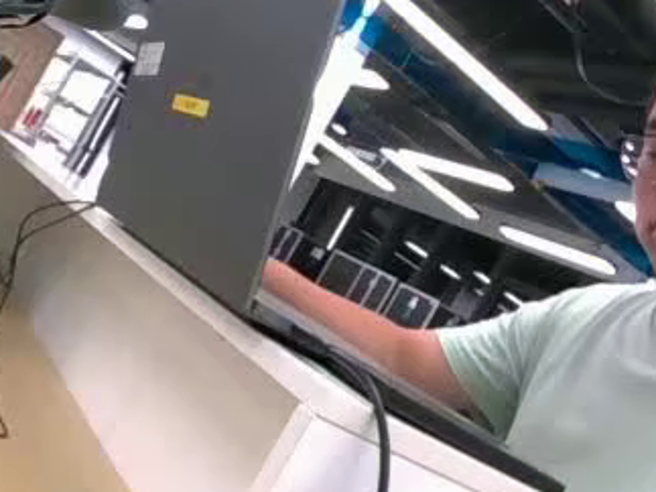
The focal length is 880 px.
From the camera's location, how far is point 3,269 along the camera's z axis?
1.601 m

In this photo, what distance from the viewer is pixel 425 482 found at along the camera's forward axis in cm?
52.0

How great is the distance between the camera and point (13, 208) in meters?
1.600

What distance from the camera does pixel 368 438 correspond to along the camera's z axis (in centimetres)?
49.3
